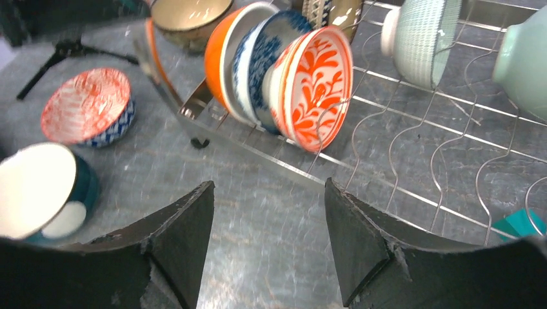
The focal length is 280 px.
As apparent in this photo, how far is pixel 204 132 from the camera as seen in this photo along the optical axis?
282 millimetres

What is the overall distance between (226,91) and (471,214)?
26.6 centimetres

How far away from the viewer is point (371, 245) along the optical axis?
0.257ft

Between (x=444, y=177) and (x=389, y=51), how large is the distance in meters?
0.147

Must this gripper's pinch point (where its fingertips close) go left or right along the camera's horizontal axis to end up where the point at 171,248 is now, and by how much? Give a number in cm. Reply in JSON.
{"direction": "left", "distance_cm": 2.9}

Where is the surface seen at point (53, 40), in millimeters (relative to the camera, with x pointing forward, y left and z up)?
(158, 124, 66)

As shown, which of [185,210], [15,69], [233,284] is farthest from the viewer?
[15,69]

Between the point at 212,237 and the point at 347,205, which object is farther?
the point at 212,237

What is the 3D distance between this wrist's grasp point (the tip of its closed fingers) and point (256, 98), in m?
0.114

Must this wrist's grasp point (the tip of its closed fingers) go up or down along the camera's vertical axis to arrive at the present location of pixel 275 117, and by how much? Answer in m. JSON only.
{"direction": "up", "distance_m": 0.050}

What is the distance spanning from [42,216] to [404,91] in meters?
0.428

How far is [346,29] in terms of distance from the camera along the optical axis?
35.6 cm

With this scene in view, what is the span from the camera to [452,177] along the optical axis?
29.3 cm

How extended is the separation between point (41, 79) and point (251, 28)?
434mm

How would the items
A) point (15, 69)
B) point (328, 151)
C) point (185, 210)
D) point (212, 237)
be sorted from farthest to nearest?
point (15, 69), point (328, 151), point (212, 237), point (185, 210)

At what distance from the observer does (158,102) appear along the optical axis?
0.407 meters

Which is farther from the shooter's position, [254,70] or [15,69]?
[15,69]

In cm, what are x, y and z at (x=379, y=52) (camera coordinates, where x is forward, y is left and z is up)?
(39.4, -15.3, 14.6)

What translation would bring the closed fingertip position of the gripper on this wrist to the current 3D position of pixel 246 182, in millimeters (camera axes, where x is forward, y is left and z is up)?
(175, 28, -15)

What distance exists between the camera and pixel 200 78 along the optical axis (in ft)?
1.375

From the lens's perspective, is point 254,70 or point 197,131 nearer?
point 254,70

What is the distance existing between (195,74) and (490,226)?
16.17 inches

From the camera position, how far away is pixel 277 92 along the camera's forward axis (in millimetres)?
232

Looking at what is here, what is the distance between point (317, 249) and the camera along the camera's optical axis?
0.278m

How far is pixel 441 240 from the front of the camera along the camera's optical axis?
2.83 inches

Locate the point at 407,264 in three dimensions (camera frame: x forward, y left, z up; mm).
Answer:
(58, -28, -23)

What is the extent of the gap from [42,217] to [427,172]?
395mm
